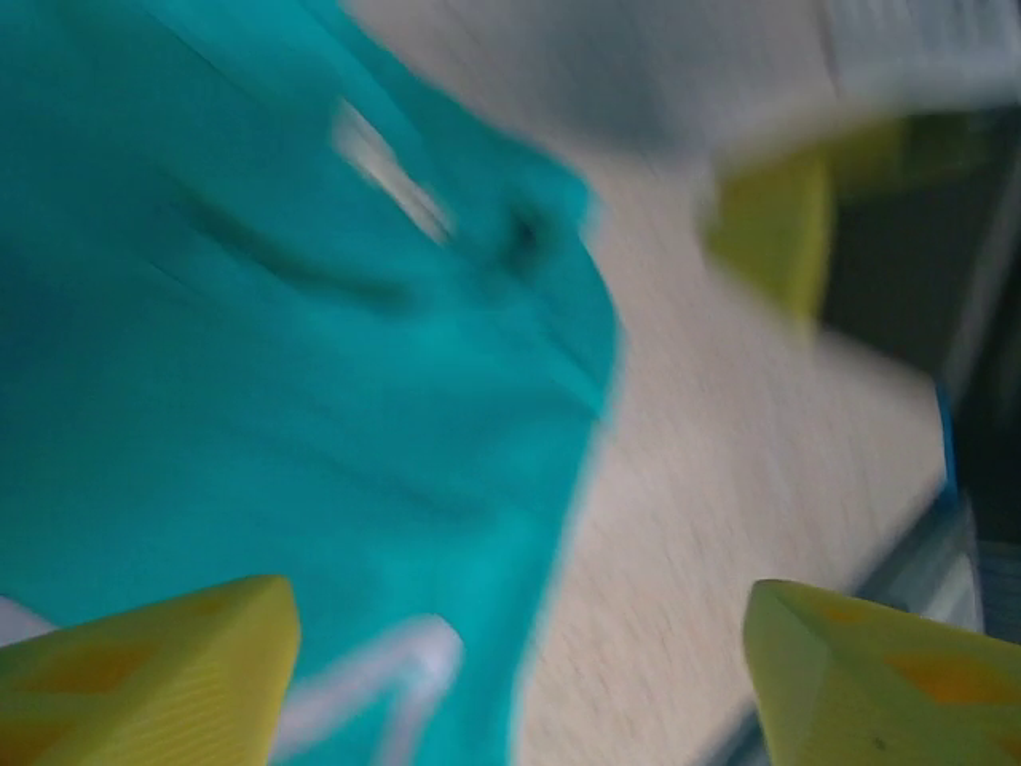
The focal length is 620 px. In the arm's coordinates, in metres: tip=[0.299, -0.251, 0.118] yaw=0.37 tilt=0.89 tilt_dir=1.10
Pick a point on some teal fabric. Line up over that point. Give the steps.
Teal fabric: at (260, 379)
Spot straight below the gripper: (275, 529)
Gap right in the image: about -0.005 m
Gap up in the image: about 0.040 m
Image right, in the arm's axes = (cos(yaw), sin(yaw)) = (cos(0.37), sin(0.37)) = (0.932, 0.362)
Image up, in the arm's axes = (-sin(yaw), cos(yaw)) = (-0.362, 0.932)
Move = gap right * image right + gap up * image up = -0.005 * (0.932, 0.362) + 0.040 * (-0.362, 0.932) = (-0.019, 0.035) m
New position = tip + move = (0.299, -0.251) + (-0.019, 0.035) = (0.280, -0.216) m
Distance to move = sqrt((-0.019)^2 + 0.035^2) = 0.040 m
Lined up already (within 0.02 m)? 0.040 >= 0.02, so no
